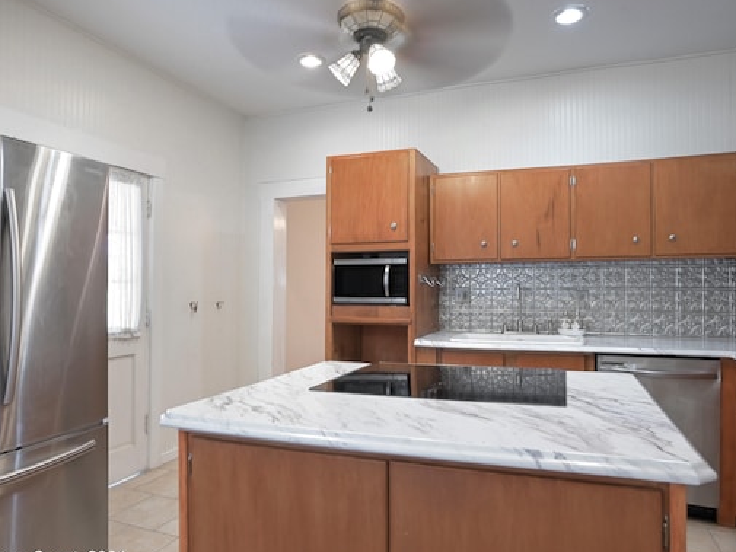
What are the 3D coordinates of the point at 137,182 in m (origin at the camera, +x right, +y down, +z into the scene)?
(-1.55, -0.63, 3.33)

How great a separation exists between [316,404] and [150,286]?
2474 millimetres

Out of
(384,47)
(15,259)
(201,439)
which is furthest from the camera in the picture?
(384,47)

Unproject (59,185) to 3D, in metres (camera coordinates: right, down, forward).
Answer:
(-1.19, -0.35, 1.91)

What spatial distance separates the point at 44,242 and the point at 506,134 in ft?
9.55

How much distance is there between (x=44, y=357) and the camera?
1849mm

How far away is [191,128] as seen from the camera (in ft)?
12.3

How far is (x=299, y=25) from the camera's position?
9.03 ft

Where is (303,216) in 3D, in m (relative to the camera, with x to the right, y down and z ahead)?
(-0.79, -0.74, 6.05)

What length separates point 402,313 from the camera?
125 inches

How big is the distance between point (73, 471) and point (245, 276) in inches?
96.0

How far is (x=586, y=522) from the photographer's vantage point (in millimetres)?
926

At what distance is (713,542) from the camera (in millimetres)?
2324

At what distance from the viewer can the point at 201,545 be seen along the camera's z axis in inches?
48.5

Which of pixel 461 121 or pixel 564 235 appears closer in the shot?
pixel 564 235

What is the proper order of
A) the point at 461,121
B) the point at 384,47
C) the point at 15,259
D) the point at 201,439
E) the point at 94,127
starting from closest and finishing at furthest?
the point at 201,439, the point at 15,259, the point at 384,47, the point at 94,127, the point at 461,121

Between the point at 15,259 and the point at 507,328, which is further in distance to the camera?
the point at 507,328

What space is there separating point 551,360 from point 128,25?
3.10 meters

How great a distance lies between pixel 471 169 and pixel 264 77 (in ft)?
5.40

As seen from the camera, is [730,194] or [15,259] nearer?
[15,259]

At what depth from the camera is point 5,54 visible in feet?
8.20

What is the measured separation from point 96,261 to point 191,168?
1856 mm

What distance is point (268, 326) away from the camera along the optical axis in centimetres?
422
